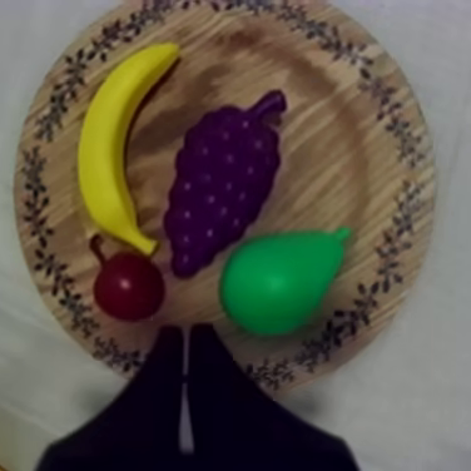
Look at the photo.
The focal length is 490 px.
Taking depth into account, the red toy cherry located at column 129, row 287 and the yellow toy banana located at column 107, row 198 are 2.6 in apart.
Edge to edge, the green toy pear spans 2.9 in.
